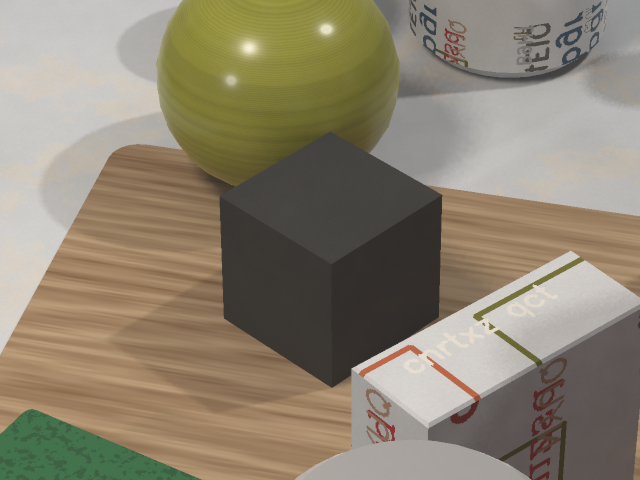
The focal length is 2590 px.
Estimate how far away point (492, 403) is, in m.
0.635
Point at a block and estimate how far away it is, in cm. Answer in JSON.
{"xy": [330, 257], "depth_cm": 74.4}
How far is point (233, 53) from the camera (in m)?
0.801
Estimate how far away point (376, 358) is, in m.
0.642
